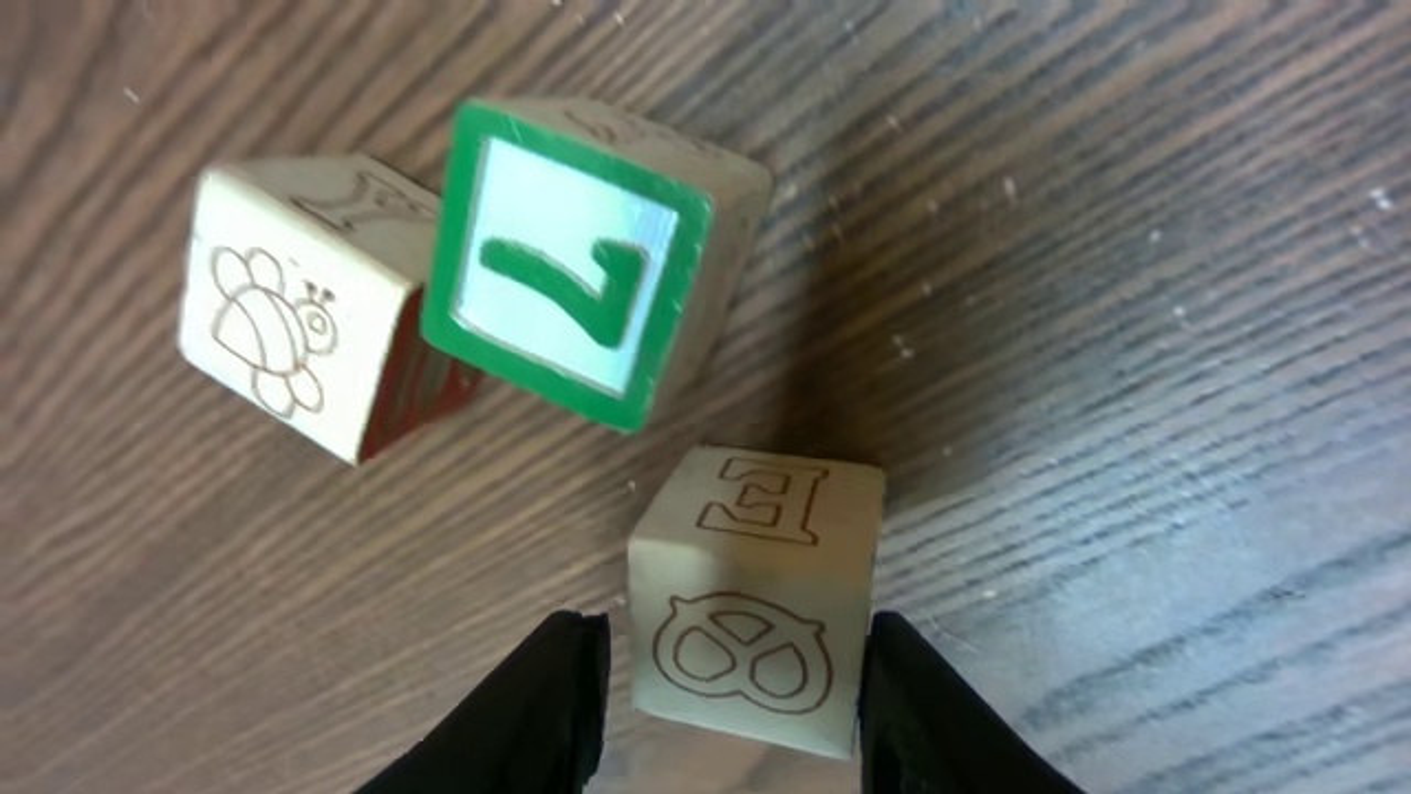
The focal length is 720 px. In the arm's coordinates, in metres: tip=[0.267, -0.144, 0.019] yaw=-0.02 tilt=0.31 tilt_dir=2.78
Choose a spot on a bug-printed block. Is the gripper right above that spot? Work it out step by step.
Bug-printed block: pixel (278, 320)
Where the gripper would land: (701, 652)
Offset right in the image ≈ -0.056 m
Offset up in the image ≈ 0.042 m
Image right, in the arm's axes = (cos(yaw), sin(yaw)) = (cos(-0.02), sin(-0.02)) = (1.000, -0.020)
Image up, in the arm's axes = (-sin(yaw), cos(yaw)) = (0.020, 1.000)
Move = offset right · image right + offset up · image up = -0.056 · (1.000, -0.020) + 0.042 · (0.020, 1.000) = (-0.055, 0.043) m
Target = tip + move = (0.267, -0.144) + (-0.055, 0.043) = (0.212, -0.101) m
Distance to move = √((-0.055)² + 0.043²) = 0.070 m
Lined up (within 0.02 m)? 0.070 ≥ 0.02, so no
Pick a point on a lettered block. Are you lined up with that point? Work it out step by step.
Lettered block: pixel (757, 594)
Where the gripper would land: (701, 652)
Offset right in the image ≈ 0.008 m
Offset up in the image ≈ 0.011 m
Image right, in the arm's axes = (cos(yaw), sin(yaw)) = (cos(-0.02), sin(-0.02)) = (1.000, -0.020)
Image up, in the arm's axes = (-sin(yaw), cos(yaw)) = (0.020, 1.000)
Move = offset right · image right + offset up · image up = 0.008 · (1.000, -0.020) + 0.011 · (0.020, 1.000) = (0.008, 0.011) m
Target = tip + move = (0.267, -0.144) + (0.008, 0.011) = (0.275, -0.133) m
Distance to move = √(0.008² + 0.011²) = 0.014 m
Lined up (within 0.02 m)? 0.014 < 0.02, so yes
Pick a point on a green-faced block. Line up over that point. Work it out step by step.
Green-faced block: pixel (561, 261)
Where the gripper would land: (701, 652)
Offset right in the image ≈ -0.015 m
Offset up in the image ≈ 0.052 m
Image right, in the arm's axes = (cos(yaw), sin(yaw)) = (cos(-0.02), sin(-0.02)) = (1.000, -0.020)
Image up, in the arm's axes = (-sin(yaw), cos(yaw)) = (0.020, 1.000)
Move = offset right · image right + offset up · image up = -0.015 · (1.000, -0.020) + 0.052 · (0.020, 1.000) = (-0.014, 0.052) m
Target = tip + move = (0.267, -0.144) + (-0.014, 0.052) = (0.253, -0.092) m
Distance to move = √((-0.014)² + 0.052²) = 0.054 m
Already lined up (within 0.02 m)? 0.054 ≥ 0.02, so no
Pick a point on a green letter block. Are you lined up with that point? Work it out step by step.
Green letter block: pixel (640, 331)
Where the gripper would land: (701, 652)
Offset right in the image ≈ -0.006 m
Offset up in the image ≈ 0.045 m
Image right, in the arm's axes = (cos(yaw), sin(yaw)) = (cos(-0.02), sin(-0.02)) = (1.000, -0.020)
Image up, in the arm's axes = (-sin(yaw), cos(yaw)) = (0.020, 1.000)
Move = offset right · image right + offset up · image up = -0.006 · (1.000, -0.020) + 0.045 · (0.020, 1.000) = (-0.005, 0.045) m
Target = tip + move = (0.267, -0.144) + (-0.005, 0.045) = (0.262, -0.099) m
Distance to move = √((-0.005)² + 0.045²) = 0.045 m
Lined up (within 0.02 m)? 0.045 ≥ 0.02, so no
